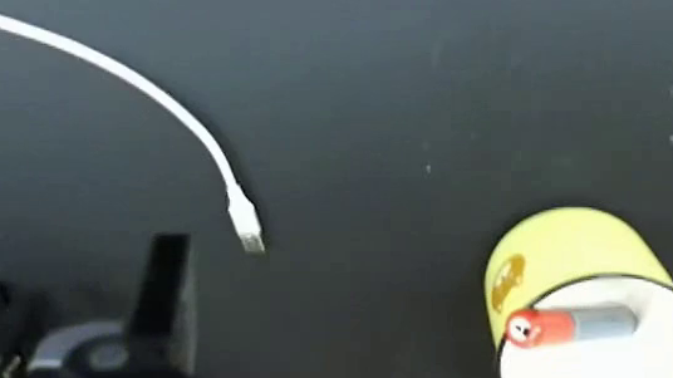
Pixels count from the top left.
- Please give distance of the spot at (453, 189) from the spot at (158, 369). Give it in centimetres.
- Roughly 38.3 cm.
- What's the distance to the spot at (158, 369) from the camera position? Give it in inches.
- 4.4 in from the camera.
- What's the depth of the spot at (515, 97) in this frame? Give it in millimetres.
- Its depth is about 466 mm.
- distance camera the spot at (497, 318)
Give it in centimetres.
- 44.6 cm.
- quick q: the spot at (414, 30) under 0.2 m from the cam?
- no
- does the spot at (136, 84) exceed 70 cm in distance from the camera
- no
